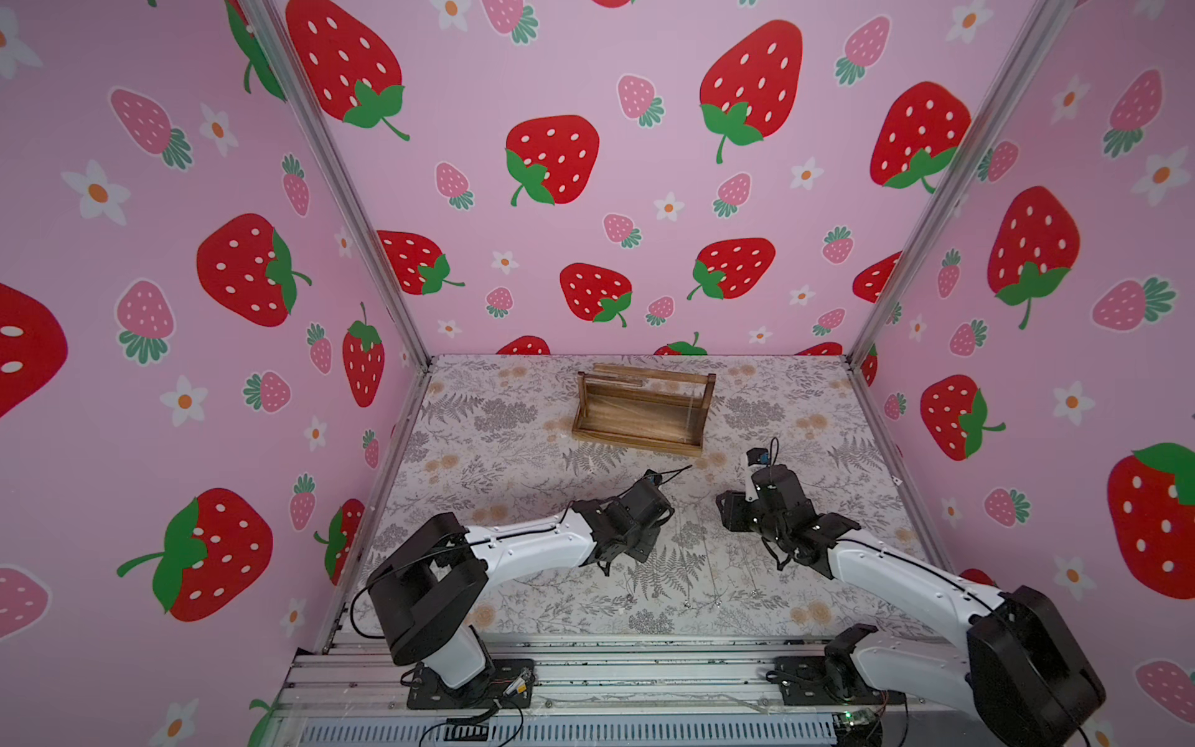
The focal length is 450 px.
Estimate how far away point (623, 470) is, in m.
1.022
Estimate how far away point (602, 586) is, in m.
0.860
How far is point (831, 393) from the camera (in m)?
1.168
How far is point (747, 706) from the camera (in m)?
0.739
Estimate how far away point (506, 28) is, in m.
0.734
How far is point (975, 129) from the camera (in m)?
0.824
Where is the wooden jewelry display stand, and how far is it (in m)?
(619, 404), 1.136 m
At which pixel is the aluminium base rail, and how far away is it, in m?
(554, 693), 0.751 m
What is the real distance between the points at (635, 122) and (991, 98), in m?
0.619
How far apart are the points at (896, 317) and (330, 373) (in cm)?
126.9
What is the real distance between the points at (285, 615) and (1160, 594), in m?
1.253
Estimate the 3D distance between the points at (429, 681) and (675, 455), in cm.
62.9
